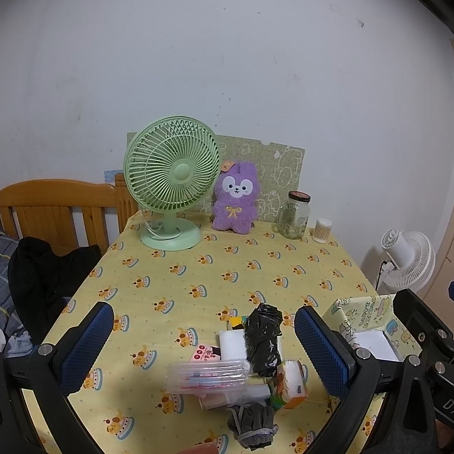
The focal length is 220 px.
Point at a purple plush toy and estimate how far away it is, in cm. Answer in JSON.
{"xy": [237, 186], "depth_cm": 62.4}
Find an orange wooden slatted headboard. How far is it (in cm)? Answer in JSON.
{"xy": [42, 204], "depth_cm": 74.2}
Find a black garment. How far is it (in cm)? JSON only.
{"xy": [41, 278], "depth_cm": 62.9}
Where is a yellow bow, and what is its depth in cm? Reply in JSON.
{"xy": [233, 210], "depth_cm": 62.9}
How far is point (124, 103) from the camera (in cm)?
57.7
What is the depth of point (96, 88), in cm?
54.5
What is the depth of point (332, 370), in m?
0.063
